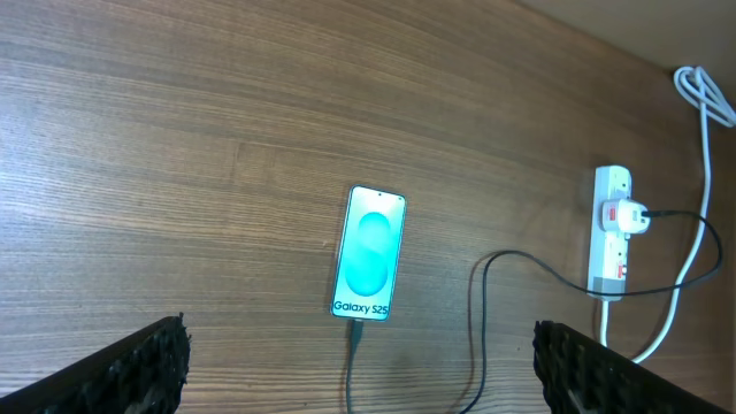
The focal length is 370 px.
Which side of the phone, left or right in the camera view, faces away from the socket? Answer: left
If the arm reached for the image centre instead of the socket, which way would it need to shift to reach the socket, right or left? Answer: right
